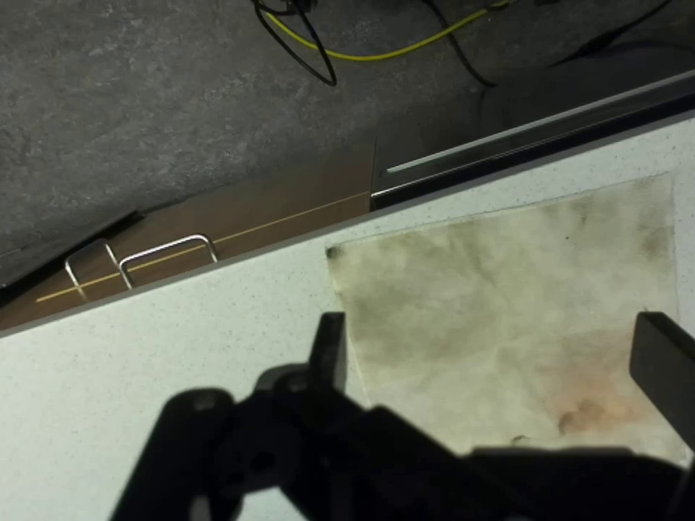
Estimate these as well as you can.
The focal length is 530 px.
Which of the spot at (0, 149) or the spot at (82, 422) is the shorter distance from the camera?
The nearer one is the spot at (82, 422).
